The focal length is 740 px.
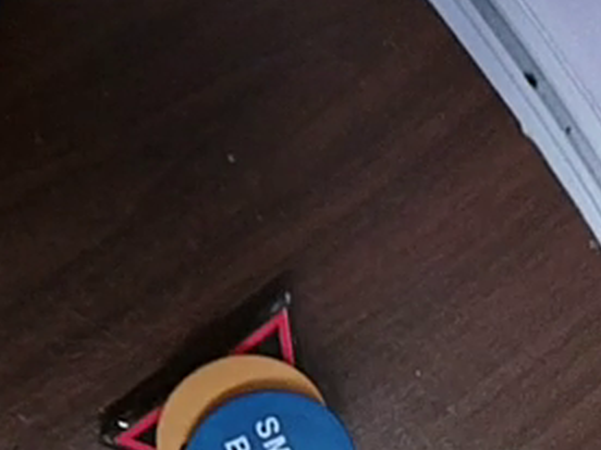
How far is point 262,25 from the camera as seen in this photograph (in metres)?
0.22

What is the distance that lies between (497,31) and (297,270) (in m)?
0.10

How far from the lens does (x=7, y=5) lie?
0.21 meters

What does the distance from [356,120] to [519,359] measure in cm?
9.2

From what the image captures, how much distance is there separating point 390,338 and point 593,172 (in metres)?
0.09

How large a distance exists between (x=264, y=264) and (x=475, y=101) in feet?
0.28

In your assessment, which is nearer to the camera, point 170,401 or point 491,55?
point 170,401

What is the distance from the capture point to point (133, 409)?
21.0 centimetres

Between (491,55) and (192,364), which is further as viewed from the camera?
(491,55)

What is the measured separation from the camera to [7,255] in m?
0.21

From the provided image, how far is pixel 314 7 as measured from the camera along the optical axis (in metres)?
0.22

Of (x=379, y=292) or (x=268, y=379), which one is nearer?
(x=268, y=379)

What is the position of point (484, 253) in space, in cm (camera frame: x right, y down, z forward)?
(5.8, 1.0, 22.9)

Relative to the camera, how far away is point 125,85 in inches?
8.40

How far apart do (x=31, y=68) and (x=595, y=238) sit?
189 mm

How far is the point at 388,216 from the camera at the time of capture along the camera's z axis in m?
0.22

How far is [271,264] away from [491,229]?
7.0cm

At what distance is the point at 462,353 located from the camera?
0.23 metres

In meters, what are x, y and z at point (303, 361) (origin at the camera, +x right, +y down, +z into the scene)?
(0.002, 0.041, 0.218)

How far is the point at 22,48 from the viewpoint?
0.21 metres

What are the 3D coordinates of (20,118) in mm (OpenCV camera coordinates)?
(-83, -31, 208)
